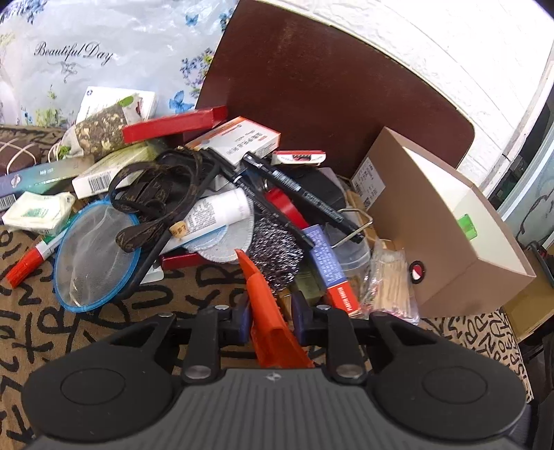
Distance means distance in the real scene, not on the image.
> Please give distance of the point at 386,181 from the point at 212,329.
about 0.319 m
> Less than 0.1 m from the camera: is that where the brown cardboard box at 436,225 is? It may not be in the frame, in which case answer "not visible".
no
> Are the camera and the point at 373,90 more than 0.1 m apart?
yes
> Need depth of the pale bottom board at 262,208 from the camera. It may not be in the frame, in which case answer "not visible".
not visible
